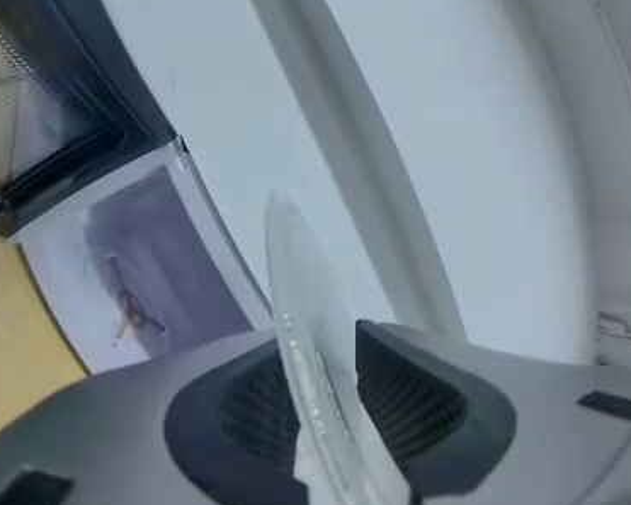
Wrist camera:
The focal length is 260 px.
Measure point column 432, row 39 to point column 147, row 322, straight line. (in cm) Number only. 115.7
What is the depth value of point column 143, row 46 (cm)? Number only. 53.9
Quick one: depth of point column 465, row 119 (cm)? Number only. 74.9
